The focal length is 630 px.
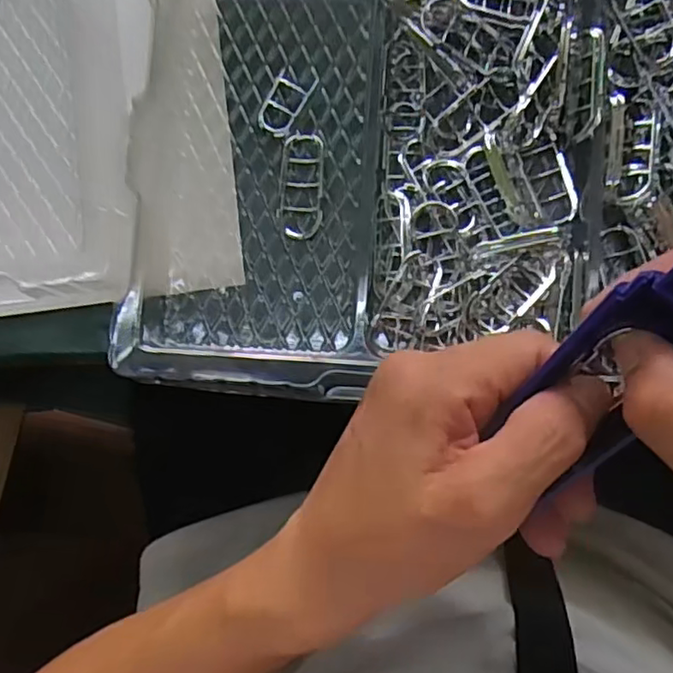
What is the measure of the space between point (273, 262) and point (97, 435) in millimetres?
406

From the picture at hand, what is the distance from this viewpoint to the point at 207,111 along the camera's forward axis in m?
0.33

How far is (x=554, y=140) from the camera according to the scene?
0.31 meters

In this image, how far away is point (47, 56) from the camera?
1.120 feet

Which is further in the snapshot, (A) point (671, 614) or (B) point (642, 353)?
(A) point (671, 614)

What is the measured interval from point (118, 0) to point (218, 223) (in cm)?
14.0

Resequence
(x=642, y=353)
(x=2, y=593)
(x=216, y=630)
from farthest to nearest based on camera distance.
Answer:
(x=2, y=593)
(x=216, y=630)
(x=642, y=353)

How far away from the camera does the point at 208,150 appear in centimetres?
32.8

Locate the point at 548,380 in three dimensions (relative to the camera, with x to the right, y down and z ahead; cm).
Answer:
(7.3, 1.5, 21.8)

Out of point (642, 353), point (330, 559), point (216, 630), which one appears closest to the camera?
point (642, 353)

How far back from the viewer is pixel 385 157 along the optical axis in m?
0.31

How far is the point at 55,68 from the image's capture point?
1.113 feet

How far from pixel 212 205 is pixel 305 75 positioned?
0.08 meters

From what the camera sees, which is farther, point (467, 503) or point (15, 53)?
point (15, 53)

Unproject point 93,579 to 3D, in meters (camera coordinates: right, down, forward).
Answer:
(-0.246, 0.246, 0.638)

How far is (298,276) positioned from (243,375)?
0.06 meters

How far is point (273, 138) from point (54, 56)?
0.427 feet

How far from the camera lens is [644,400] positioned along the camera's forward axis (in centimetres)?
18.9

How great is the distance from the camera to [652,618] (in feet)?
1.20

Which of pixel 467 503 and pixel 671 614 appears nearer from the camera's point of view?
pixel 467 503

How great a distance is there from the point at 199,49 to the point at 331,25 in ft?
0.23

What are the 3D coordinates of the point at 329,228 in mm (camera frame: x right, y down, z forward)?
(-4, -55, 320)

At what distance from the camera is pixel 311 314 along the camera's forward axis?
0.32m
